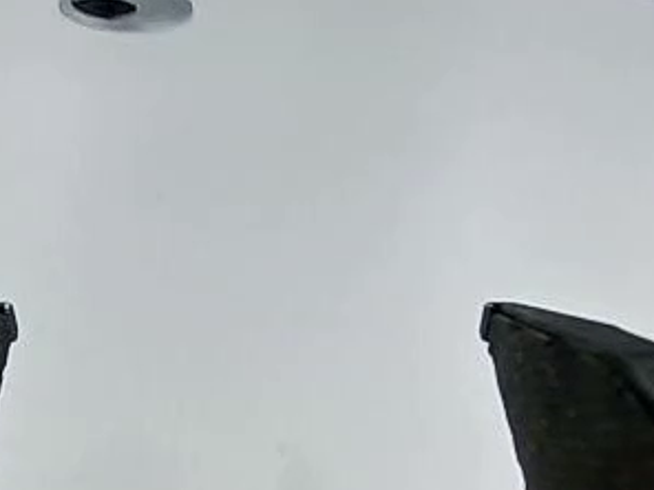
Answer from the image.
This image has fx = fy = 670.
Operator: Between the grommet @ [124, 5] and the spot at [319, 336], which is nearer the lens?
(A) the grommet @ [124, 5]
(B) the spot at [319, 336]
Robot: (B)
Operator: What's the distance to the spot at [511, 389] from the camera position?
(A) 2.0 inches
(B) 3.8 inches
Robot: (B)
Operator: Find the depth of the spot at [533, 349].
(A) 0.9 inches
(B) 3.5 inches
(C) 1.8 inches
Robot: (B)
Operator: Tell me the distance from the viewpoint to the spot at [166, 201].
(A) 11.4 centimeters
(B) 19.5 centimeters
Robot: (B)
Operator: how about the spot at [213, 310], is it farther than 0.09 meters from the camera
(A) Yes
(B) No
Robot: (A)
